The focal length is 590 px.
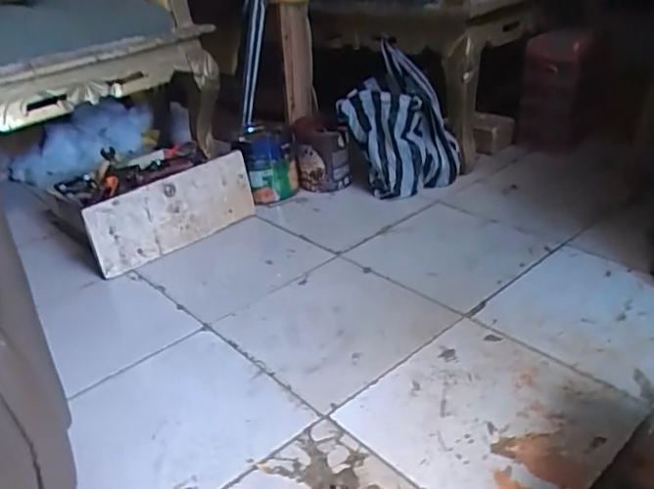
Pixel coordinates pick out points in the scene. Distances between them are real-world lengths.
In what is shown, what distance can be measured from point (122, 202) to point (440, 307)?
2.005ft

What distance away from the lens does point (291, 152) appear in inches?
51.80

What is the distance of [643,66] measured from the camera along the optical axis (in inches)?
49.58

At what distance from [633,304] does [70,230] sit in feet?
3.61

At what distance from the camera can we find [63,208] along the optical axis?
4.270 ft

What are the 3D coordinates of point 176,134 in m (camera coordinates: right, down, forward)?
(-0.427, -0.313, 1.682)

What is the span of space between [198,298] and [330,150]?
492 mm

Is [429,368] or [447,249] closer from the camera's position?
[429,368]

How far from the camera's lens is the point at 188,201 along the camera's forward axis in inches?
47.29

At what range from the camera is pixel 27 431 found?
547mm

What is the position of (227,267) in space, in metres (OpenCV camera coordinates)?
(-0.192, 0.044, 1.143)

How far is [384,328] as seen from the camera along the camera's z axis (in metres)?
0.93

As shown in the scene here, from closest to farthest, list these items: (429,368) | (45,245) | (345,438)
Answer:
(345,438) → (429,368) → (45,245)

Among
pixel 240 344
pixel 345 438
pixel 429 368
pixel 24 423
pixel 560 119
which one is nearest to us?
pixel 24 423

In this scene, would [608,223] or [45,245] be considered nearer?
[608,223]

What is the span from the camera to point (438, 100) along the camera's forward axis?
4.455ft

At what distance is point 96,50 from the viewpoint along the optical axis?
1.21 metres

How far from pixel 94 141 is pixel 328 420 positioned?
1.15 metres

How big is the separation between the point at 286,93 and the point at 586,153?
750 millimetres

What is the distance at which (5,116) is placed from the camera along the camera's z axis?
3.665ft

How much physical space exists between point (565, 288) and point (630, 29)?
674mm

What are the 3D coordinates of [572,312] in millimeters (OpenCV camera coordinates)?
(375, 104, 904)
